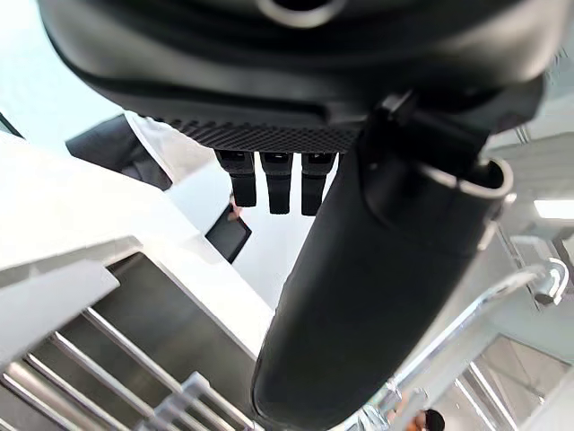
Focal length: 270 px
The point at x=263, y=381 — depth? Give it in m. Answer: 0.088
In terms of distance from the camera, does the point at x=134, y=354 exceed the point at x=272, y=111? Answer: yes
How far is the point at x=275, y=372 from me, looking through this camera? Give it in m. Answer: 0.083
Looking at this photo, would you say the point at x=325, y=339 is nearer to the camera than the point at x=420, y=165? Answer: no
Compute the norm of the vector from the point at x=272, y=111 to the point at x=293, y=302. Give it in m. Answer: 0.045
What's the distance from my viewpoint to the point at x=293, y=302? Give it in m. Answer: 0.069
